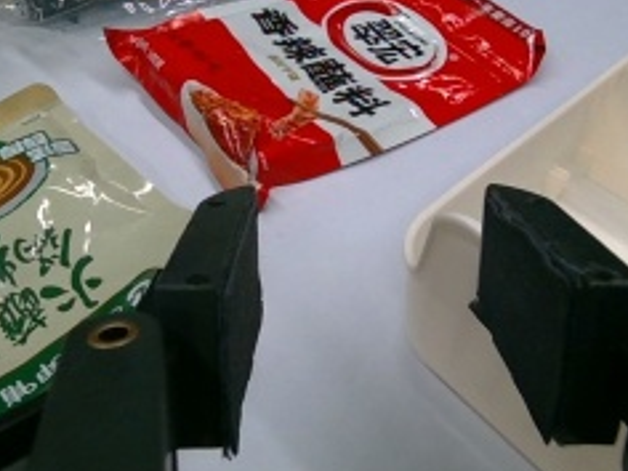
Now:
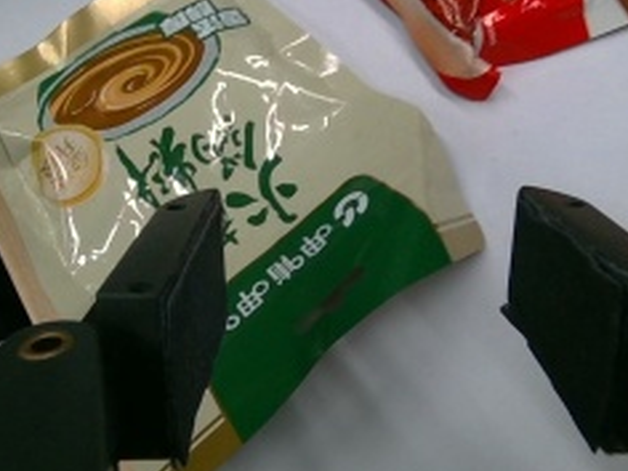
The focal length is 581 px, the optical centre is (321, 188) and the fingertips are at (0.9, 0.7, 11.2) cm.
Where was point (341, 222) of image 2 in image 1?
[130, 303]
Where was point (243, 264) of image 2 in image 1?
[47, 342]
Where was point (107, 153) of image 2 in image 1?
out of view
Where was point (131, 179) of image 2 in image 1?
out of view
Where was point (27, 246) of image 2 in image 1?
out of view
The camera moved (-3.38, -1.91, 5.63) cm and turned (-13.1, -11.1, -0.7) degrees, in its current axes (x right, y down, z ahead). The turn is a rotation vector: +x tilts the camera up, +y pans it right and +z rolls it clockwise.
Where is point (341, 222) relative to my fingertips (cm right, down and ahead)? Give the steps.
Same point in image 1: (130, 303)
Lens distortion: small
With the camera's turn undone = (130, 303) rotated by (13.1, 11.1, 0.7) degrees = (251, 165)
Disparity in x = 251 - 341 = -90 px
Pixels from centre = 251 - 321 = -70 px
Depth = (focal length × move right - pixels from centre × move ahead) / disparity = (581 × (-3.38) - (-70) × 5.63) / (-90) = (-1963.78 - (-394.1)) / (-90) = -1569.68 / (-90) = 17.4 cm
Right of the camera = (x - centre x) × depth / focal length = (341 - 321) × 17.4 / 581 = 0.6 cm
Down from the camera = (y - centre y) × depth / focal length = (222 - 188) × 17.4 / 581 = 1.0 cm
Offset = (right, down, depth) - fingertips = (0.6, 1.0, 17.4) - (0.9, 0.7, 11.2) = (-0.3, 0.3, 6.2) cm
Between the fingers? no
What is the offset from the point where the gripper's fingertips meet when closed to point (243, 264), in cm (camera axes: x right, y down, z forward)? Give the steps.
Same point in image 1: (47, 342)
Lens distortion: small
With the camera's turn undone = (47, 342) rotated by (13.1, 11.1, 0.7) degrees = (180, 198)
Disparity in y = 198 - 264 = -66 px
Pixels from centre = 198 - 188 = 10 px
Depth = (focal length × move down - pixels from centre × move ahead) / disparity = (581 × (-1.91) - 10 × 5.63) / (-66) = (-1109.71 - 56.3) / (-66) = -1166.01 / (-66) = 17.7 cm
Right of the camera = (x - centre x) × depth / focal length = (243 - 321) × 17.7 / 581 = -2.4 cm
Down from the camera = (y - centre y) × depth / focal length = (264 - 188) × 17.7 / 581 = 2.3 cm
Offset = (right, down, depth) - fingertips = (-2.4, 2.3, 17.7) - (0.9, 0.7, 11.2) = (-3.3, 1.6, 6.5) cm
Between the fingers? no
